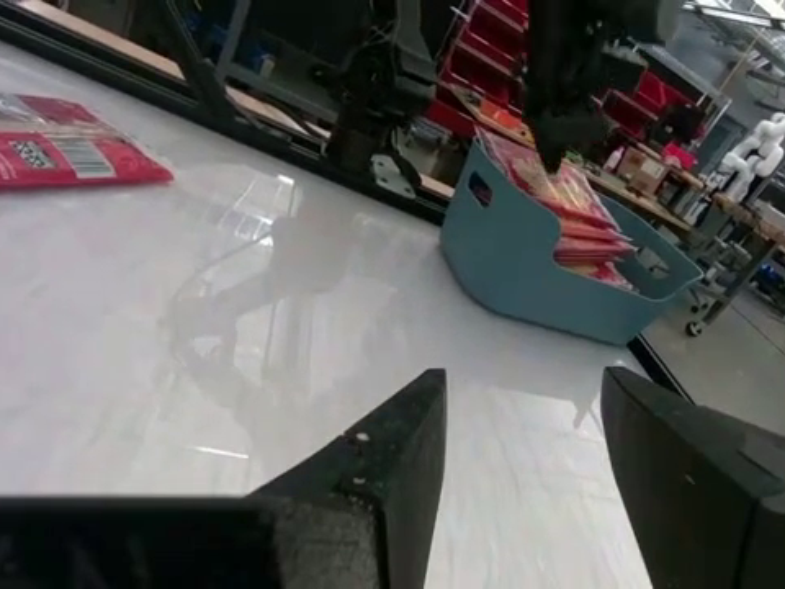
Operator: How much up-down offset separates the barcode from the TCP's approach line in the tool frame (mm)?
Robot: 16 mm up
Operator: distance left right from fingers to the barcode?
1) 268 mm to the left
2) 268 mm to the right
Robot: 1
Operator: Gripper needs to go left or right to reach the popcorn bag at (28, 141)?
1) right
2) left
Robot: 2
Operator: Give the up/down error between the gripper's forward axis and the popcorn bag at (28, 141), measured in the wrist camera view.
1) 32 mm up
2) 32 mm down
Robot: 1
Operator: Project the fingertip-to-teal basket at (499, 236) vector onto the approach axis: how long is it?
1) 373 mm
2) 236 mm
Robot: 1
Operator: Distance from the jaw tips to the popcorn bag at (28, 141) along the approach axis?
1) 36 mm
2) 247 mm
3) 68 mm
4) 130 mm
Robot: 2
